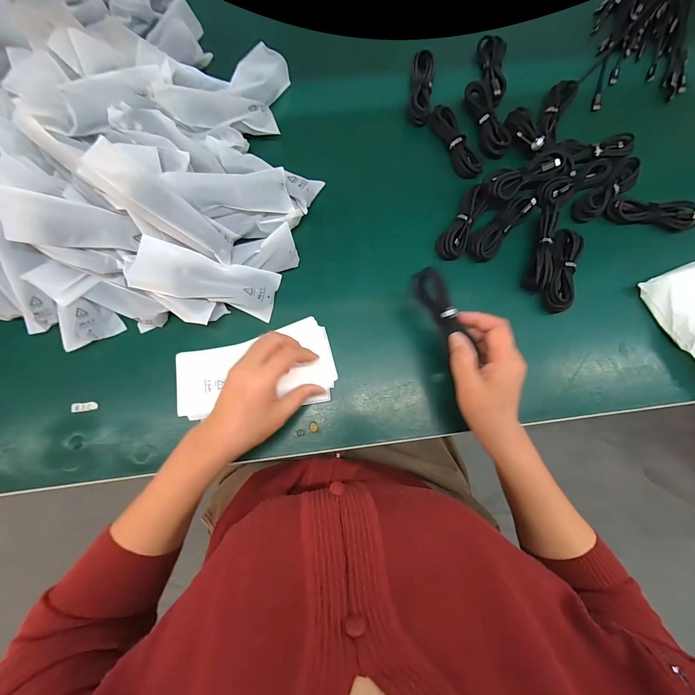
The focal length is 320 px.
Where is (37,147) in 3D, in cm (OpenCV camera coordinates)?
(-35.0, -22.5, 35.7)

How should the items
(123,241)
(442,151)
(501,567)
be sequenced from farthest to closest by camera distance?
1. (442,151)
2. (123,241)
3. (501,567)

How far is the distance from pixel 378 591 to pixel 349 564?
23 mm

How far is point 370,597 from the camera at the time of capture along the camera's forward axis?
19.0 centimetres

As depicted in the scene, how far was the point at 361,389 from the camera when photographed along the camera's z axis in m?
0.382

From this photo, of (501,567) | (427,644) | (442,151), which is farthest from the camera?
(442,151)

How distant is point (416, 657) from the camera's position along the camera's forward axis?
0.164 meters

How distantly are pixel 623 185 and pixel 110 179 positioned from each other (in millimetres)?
609

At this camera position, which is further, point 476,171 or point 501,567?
point 476,171

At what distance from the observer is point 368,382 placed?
383 mm

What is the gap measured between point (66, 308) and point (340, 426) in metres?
0.344

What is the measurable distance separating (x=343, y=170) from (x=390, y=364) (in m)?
0.286

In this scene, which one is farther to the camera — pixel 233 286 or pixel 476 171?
pixel 476 171

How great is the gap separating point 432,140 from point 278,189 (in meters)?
0.243

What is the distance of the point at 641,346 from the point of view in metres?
0.394

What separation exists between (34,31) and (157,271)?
0.923 feet

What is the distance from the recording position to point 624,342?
392mm

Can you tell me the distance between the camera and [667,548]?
1.244m

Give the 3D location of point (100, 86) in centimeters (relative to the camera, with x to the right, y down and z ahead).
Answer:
(-27.2, -28.7, 34.8)

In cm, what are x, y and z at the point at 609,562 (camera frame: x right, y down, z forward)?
(25.6, 21.0, 30.9)

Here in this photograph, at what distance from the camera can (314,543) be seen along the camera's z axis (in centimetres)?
21.4

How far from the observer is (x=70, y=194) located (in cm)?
35.2
